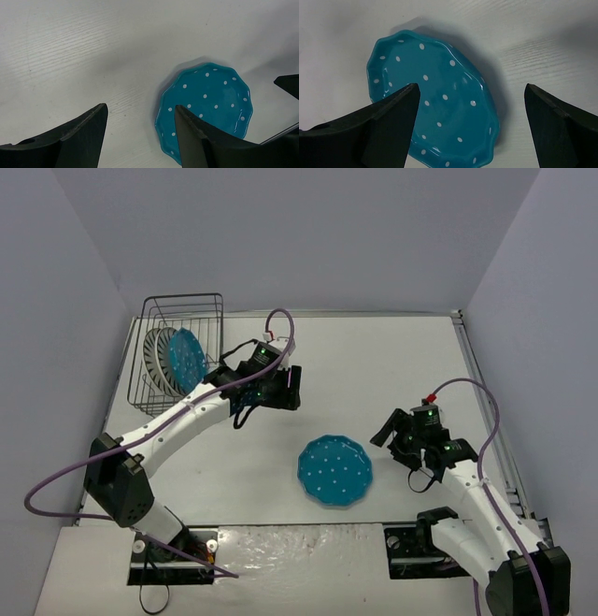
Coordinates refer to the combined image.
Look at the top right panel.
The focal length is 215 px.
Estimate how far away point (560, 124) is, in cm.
8.5
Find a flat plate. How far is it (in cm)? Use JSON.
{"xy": [471, 91], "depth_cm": 23.0}
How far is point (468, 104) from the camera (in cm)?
23.9
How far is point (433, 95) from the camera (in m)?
0.263
